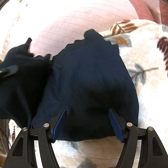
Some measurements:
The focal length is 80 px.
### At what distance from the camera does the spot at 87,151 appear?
about 10.5 centimeters

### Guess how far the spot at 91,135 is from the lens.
about 11.5 centimeters

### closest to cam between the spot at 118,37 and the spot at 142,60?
the spot at 142,60

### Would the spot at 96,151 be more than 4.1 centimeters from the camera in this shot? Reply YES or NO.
YES

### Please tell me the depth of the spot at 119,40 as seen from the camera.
about 19.5 centimeters

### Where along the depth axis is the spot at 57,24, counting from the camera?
about 27.5 centimeters

